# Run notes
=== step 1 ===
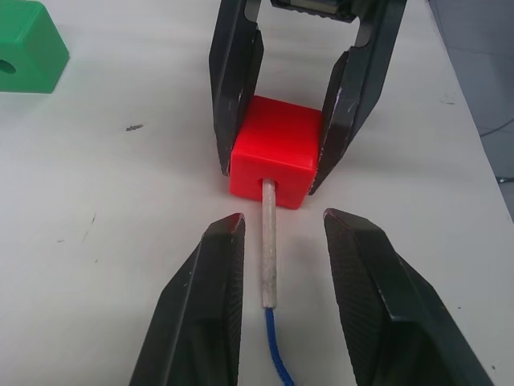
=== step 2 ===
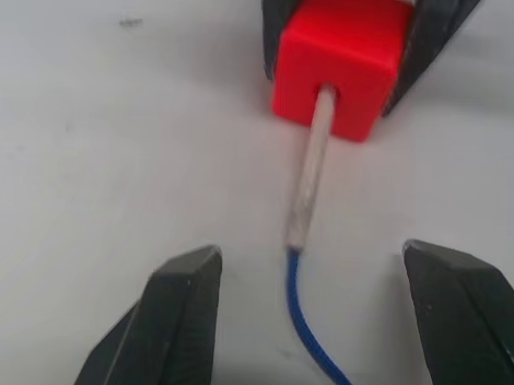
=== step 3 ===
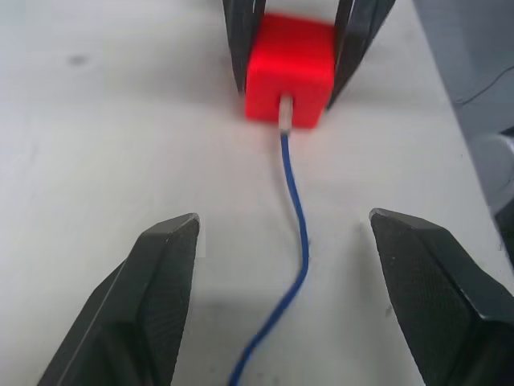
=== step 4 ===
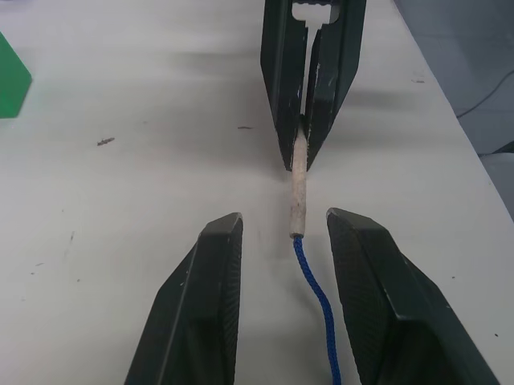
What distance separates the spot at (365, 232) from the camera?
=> About 7.4 centimeters.
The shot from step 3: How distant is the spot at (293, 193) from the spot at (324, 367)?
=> About 5.5 centimeters.
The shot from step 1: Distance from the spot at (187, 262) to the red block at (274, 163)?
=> About 4.6 centimeters.
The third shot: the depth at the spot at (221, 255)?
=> About 10.2 centimeters.
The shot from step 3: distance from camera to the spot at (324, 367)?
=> About 9.0 centimeters.
